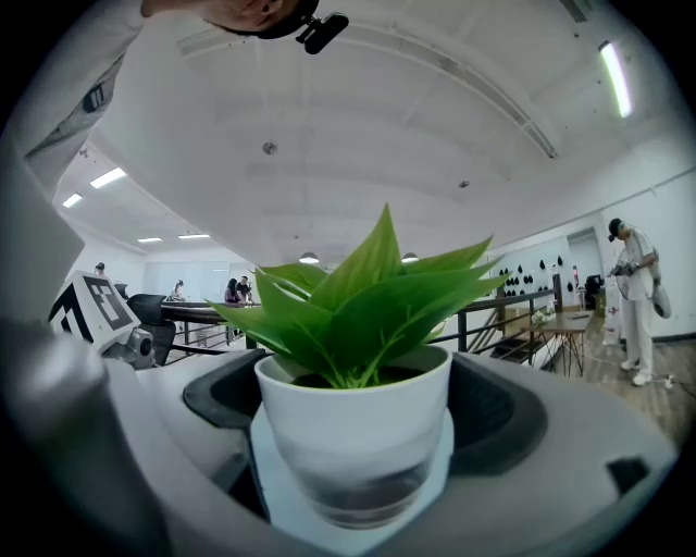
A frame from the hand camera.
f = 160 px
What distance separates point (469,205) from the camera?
3615 millimeters
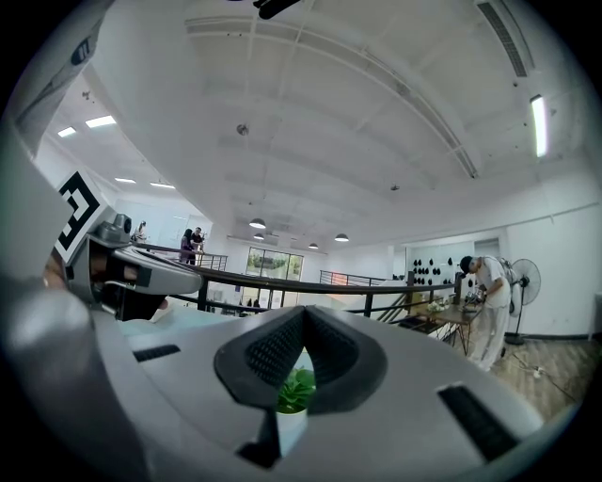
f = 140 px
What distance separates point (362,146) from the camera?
2502 millimeters
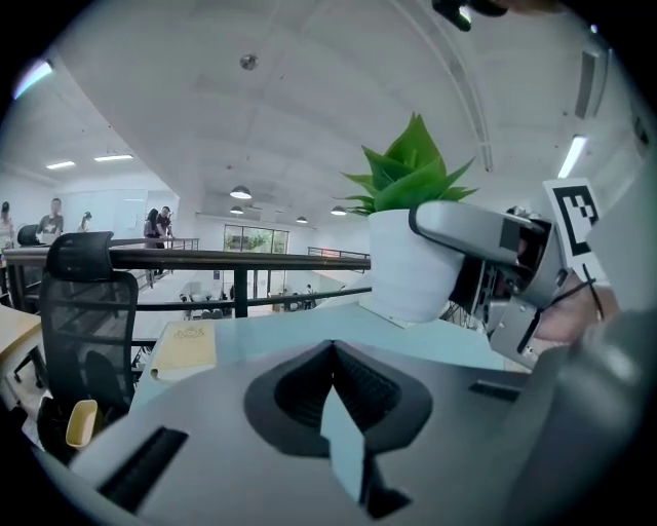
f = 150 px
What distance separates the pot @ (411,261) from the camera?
125 millimeters
